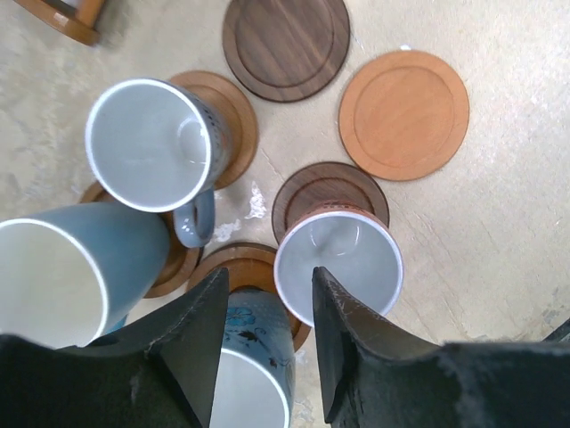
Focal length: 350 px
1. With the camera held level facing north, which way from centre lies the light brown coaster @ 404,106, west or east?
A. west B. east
B.
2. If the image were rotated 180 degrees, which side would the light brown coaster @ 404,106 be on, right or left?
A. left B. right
A.
